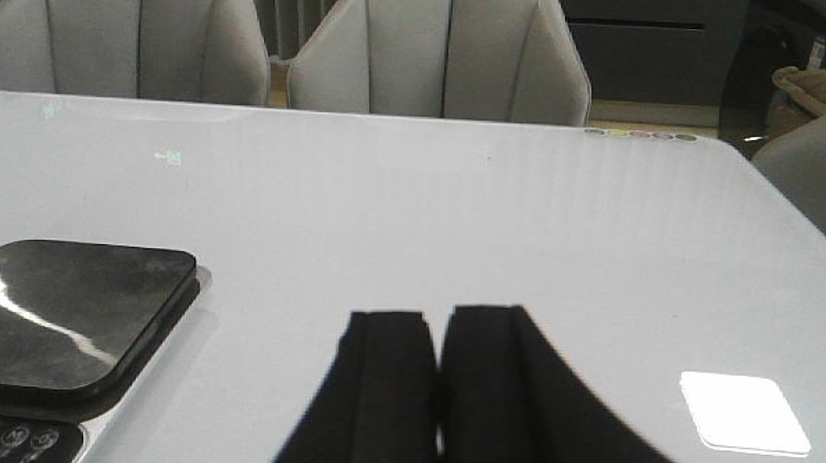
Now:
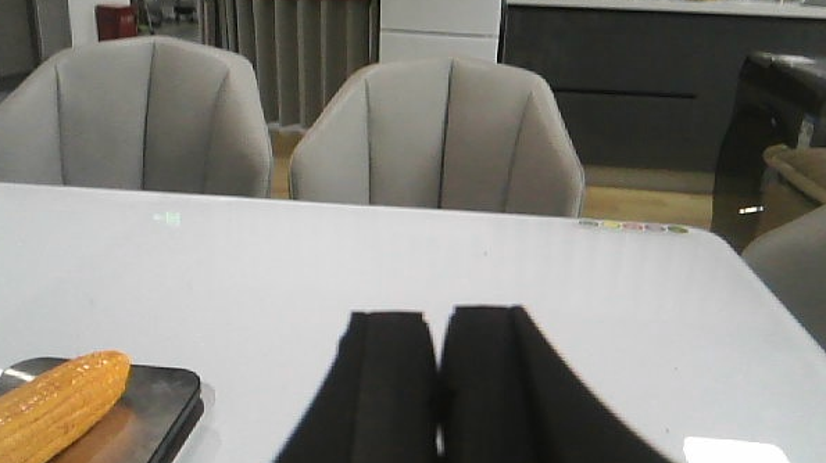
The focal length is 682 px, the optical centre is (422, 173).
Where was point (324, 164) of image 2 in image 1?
[322, 76]
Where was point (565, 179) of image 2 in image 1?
[571, 91]
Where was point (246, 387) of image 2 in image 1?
[243, 274]
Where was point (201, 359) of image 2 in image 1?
[198, 249]
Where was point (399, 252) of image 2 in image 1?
[399, 156]
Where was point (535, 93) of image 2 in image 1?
[541, 3]
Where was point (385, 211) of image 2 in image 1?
[385, 120]
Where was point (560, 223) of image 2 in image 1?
[565, 132]
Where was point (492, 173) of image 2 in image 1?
[495, 87]
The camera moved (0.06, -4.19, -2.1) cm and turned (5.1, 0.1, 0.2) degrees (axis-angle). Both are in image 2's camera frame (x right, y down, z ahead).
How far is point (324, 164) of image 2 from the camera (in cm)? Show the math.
Match in image 1: (322, 76)
Lens distortion: small
With the camera's turn undone = (322, 76) rotated by (-5.1, -0.1, -0.2) degrees = (321, 138)
Parallax in y = 138 - 164 = -26 px
Pixels from centre = 138 - 173 = -35 px
Depth = (focal length * move down - pixels from centre * move ahead) / parallax = (682 * (-4.19) - (-35) * (-2.1)) / (-26) = (-2857.58 - 73.5) / (-26) = -2931.08 / (-26) = 112.7 cm
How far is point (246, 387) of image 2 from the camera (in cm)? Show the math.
Match in image 1: (243, 274)
Lens distortion: small
With the camera's turn undone = (243, 274) rotated by (-5.1, -0.1, -0.2) degrees = (239, 338)
Parallax in y = 338 - 387 = -49 px
Pixels from centre = 338 - 173 = 165 px
Depth = (focal length * move down - pixels from centre * move ahead) / parallax = (682 * (-4.19) - 165 * (-2.1)) / (-49) = (-2857.58 - (-346.5)) / (-49) = -2511.08 / (-49) = 51.2 cm
